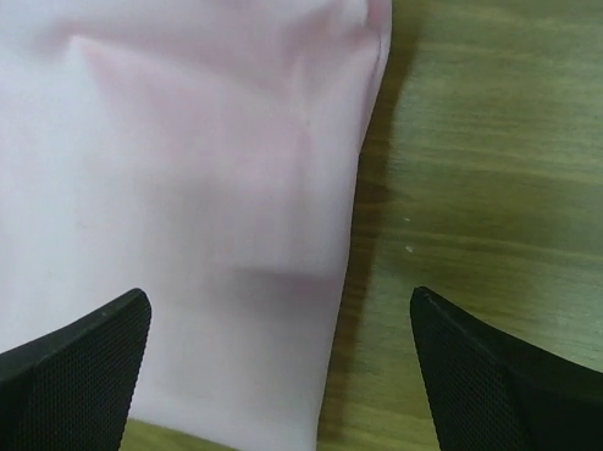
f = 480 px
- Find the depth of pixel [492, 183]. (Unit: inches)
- roughly 6.4 in
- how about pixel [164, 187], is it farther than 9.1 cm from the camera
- yes
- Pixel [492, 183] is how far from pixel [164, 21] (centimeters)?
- roughly 12.1 cm
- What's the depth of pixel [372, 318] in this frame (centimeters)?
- roughly 18.9 cm
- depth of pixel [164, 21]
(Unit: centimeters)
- roughly 15.5 cm
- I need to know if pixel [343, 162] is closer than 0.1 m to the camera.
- no
